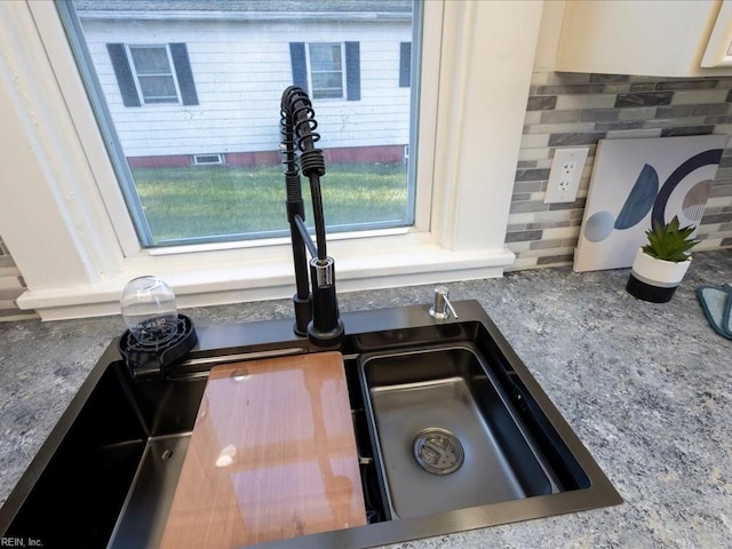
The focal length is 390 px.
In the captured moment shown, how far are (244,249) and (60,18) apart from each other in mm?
580

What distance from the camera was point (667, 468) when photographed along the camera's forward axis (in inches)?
23.0

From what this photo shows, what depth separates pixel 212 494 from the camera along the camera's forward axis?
1.85 feet

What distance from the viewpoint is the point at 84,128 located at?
850 millimetres

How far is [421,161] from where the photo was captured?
1006 millimetres

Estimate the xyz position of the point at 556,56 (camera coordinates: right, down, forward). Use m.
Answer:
(0.42, -0.48, 0.87)

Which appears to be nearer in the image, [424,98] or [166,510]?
[166,510]

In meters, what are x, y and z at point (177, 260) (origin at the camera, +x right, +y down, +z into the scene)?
(-0.49, -0.04, 1.02)

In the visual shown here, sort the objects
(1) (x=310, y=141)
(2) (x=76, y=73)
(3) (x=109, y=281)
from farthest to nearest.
(3) (x=109, y=281)
(2) (x=76, y=73)
(1) (x=310, y=141)

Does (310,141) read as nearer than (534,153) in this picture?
Yes

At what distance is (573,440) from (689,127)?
2.91 ft

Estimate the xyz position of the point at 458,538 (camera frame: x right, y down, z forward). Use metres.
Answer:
(0.12, 0.33, 0.49)

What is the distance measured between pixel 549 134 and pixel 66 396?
118 cm

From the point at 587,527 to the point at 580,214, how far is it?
0.81 meters

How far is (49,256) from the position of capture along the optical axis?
0.89 meters

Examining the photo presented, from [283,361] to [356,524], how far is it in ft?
1.15

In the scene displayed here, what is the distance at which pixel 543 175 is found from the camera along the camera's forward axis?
100 centimetres

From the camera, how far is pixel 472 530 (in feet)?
1.63

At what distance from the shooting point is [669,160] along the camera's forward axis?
100 centimetres

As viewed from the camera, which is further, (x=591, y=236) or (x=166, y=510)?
(x=591, y=236)

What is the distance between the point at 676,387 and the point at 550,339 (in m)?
0.22

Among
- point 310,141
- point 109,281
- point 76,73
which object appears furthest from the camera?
point 109,281

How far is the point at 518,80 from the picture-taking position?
2.82 feet
